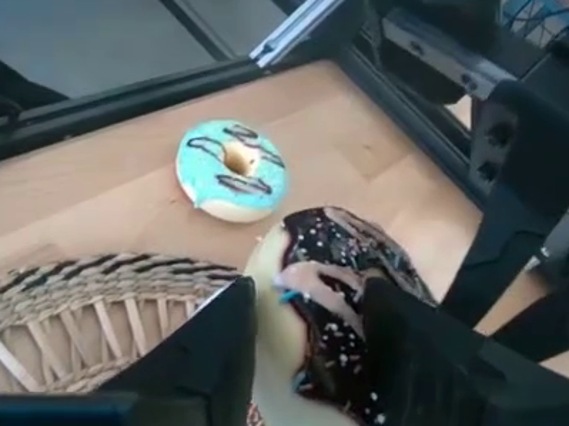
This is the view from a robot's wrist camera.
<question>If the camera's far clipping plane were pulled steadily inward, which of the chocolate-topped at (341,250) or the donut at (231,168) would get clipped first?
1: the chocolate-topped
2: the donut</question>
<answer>2: the donut</answer>
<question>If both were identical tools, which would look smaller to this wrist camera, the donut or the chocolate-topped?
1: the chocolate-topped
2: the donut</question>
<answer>2: the donut</answer>
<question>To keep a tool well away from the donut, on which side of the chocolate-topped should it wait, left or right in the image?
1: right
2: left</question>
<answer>1: right</answer>
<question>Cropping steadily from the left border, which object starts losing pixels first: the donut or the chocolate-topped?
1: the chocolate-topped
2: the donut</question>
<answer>2: the donut</answer>
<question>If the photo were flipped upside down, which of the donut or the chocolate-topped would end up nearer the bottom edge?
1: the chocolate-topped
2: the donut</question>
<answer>2: the donut</answer>
